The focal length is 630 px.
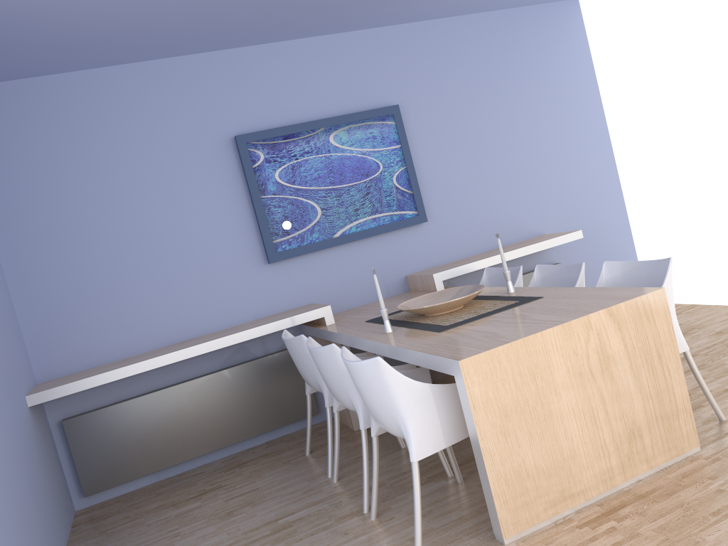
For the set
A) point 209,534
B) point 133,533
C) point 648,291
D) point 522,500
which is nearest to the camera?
point 522,500

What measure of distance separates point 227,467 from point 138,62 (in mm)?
2707

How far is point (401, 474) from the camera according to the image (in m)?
3.24

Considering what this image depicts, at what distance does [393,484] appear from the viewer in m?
3.14

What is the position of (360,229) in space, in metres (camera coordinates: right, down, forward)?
(-0.03, -0.31, 4.59)

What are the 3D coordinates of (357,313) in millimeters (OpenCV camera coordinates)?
(-41, 276, 4261)

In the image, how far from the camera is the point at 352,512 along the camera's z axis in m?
2.94

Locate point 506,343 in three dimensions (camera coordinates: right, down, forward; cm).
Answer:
(53, 27, 236)

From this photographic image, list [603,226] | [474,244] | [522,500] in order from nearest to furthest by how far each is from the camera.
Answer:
1. [522,500]
2. [474,244]
3. [603,226]

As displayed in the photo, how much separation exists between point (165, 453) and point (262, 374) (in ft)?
2.61

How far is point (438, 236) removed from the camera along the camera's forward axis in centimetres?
488

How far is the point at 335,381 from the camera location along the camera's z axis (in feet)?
9.85

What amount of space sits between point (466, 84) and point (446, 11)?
56 centimetres

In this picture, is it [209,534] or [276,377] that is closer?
[209,534]

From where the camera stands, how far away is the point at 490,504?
93.0 inches

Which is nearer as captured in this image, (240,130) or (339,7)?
(339,7)

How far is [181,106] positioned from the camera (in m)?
4.24

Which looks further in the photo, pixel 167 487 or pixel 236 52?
pixel 236 52

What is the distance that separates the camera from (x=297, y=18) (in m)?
4.11

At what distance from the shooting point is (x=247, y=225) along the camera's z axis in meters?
4.38

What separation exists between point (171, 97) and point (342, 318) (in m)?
1.87

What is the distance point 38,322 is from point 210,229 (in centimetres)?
121

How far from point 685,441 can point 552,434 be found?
0.67m
